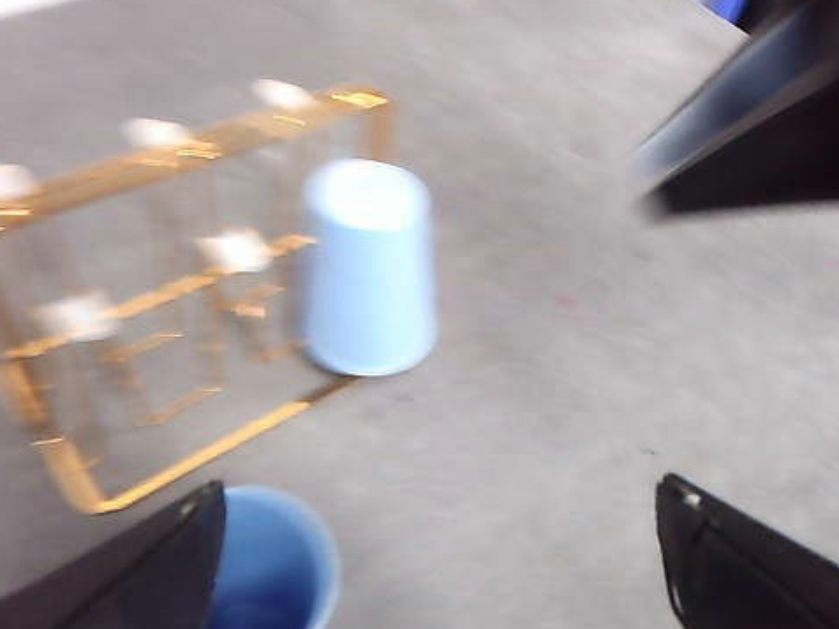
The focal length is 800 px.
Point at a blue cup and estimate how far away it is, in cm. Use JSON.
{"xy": [367, 284], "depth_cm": 45.0}
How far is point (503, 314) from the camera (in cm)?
59.8
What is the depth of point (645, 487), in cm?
51.8
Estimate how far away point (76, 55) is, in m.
0.707
